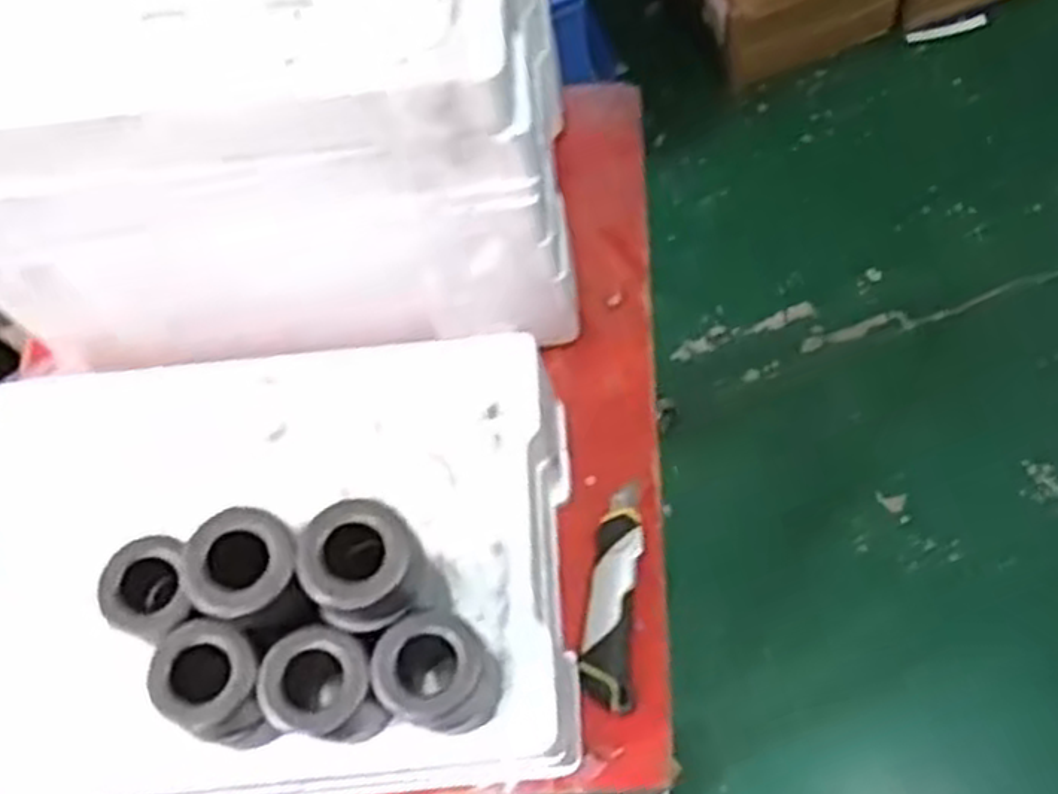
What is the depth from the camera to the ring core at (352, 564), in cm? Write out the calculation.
Edge pixels: (360, 498), (361, 630)
True size across the view ≈ 7.3 cm
Apparent size = sqrt((361 - 360)^2 + (630 - 498)^2) = 132 px
Focal length ≈ 1040 px
Depth = focal length * true size / apparent size = 1040 * 7.3 / 132 = 57.5 cm
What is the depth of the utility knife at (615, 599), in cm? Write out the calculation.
Edge pixels: (630, 482), (612, 712)
True size across the view ≈ 16.9 cm
Apparent size = sqrt((630 - 612)^2 + (712 - 482)^2) = 231 px
Depth = focal length * true size / apparent size = 1040 * 16.9 / 231 = 76.1 cm
